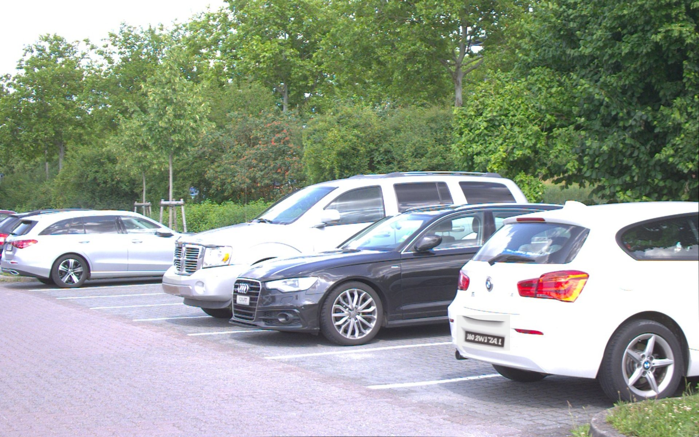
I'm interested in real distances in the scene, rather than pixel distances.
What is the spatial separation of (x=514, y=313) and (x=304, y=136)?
3022 centimetres

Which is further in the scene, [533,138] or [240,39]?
[240,39]

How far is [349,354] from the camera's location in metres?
12.6

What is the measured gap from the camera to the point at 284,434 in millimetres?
8431

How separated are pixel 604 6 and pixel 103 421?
1515 cm

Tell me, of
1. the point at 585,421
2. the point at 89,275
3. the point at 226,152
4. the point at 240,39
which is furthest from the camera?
the point at 240,39

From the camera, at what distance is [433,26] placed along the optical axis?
4337cm

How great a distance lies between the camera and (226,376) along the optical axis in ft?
37.1

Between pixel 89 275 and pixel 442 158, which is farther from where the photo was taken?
pixel 442 158

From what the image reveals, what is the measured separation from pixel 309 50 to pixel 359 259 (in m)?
46.0

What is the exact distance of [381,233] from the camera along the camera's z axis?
14.8 m

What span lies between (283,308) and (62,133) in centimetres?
6913

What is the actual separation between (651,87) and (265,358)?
11413mm

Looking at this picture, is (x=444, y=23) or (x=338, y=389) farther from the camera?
(x=444, y=23)

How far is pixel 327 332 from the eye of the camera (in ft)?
42.4

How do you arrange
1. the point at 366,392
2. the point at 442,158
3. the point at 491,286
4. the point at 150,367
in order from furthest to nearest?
the point at 442,158
the point at 150,367
the point at 366,392
the point at 491,286

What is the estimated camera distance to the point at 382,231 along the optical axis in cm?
1489

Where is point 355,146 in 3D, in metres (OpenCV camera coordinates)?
(0.21, -1.68, 31.48)

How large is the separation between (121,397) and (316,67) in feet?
149

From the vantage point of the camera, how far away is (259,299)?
13318mm

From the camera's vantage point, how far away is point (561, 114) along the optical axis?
73.9 feet

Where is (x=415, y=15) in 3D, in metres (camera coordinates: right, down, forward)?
(2.45, -7.04, 44.45)

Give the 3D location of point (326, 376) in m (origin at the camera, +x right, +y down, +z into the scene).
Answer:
(-0.18, 1.44, 11.10)
